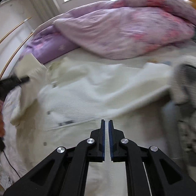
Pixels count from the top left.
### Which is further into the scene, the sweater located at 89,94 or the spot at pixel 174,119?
the sweater located at 89,94

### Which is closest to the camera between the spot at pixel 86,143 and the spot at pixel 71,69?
the spot at pixel 86,143

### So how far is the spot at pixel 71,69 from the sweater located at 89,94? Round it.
17 centimeters

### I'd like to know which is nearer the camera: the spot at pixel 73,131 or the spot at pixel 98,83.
the spot at pixel 73,131

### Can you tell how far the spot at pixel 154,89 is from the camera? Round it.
24 centimeters

